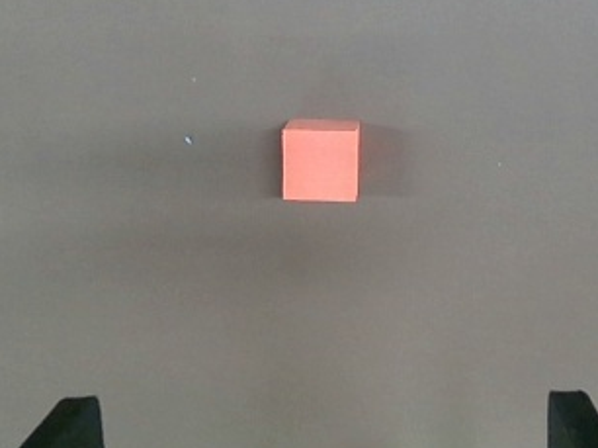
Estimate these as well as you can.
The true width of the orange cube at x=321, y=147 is 6 centimeters.
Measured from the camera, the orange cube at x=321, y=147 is 63 centimeters away.
